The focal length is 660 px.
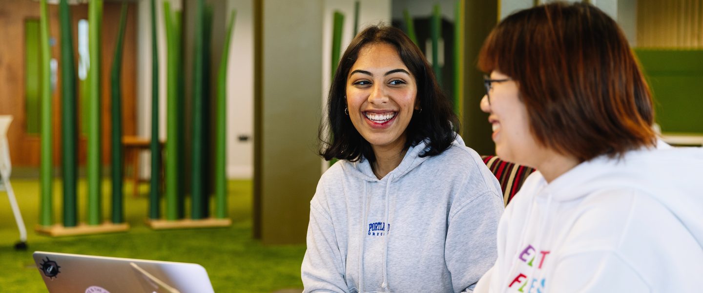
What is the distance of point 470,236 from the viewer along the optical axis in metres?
1.44

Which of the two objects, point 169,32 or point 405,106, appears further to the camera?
point 169,32

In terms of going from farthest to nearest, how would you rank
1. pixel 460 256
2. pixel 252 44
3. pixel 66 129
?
1. pixel 252 44
2. pixel 66 129
3. pixel 460 256

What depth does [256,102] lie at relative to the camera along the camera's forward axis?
438cm

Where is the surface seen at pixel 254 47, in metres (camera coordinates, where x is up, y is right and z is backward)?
(0.65, -0.64, -4.38)

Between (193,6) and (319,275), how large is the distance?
5.82 m

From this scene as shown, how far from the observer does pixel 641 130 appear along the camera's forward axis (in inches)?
33.5

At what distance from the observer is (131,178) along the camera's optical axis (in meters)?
8.31

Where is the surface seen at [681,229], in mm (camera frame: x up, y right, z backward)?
(-100, 399, -802)

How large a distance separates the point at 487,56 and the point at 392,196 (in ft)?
2.17

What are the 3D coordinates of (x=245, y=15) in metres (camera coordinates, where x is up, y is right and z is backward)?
(1.72, -1.40, -8.73)

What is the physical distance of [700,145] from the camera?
328 cm

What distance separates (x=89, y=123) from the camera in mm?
4543

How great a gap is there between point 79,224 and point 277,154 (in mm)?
1595

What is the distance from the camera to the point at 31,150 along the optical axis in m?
8.59

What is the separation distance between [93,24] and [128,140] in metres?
2.62

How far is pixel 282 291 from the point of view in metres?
3.16

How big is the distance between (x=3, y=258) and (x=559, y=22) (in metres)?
3.81

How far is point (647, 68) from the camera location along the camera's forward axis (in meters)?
3.86

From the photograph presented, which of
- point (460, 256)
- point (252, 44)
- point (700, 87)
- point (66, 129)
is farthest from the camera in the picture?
point (252, 44)

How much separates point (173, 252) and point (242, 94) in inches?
201

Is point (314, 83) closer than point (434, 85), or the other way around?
point (434, 85)

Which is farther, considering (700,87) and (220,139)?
(220,139)
